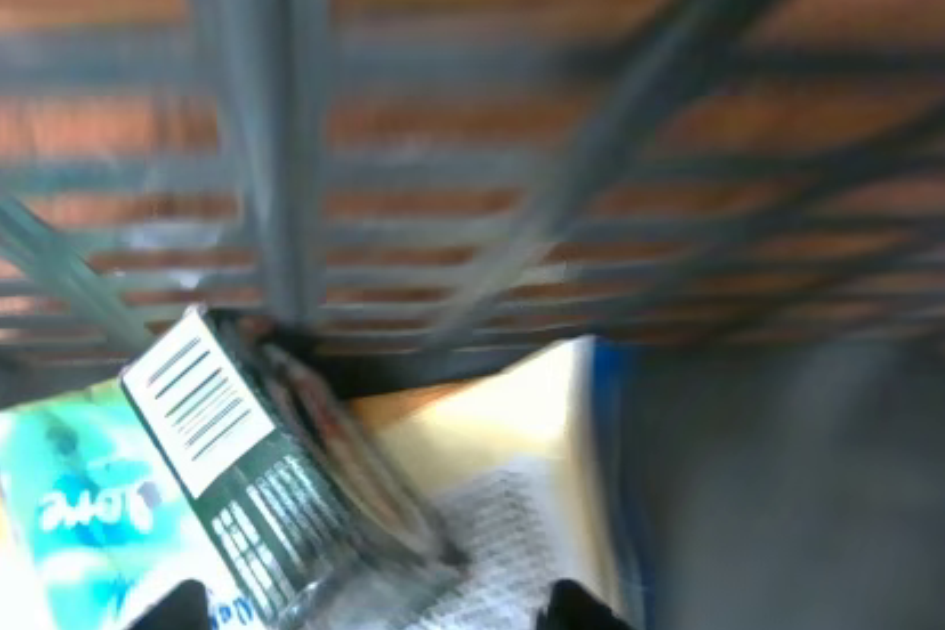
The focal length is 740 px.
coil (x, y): Not visible
teal packet position in the image: (x=83, y=514)
white barcode label position in the image: (x=204, y=409)
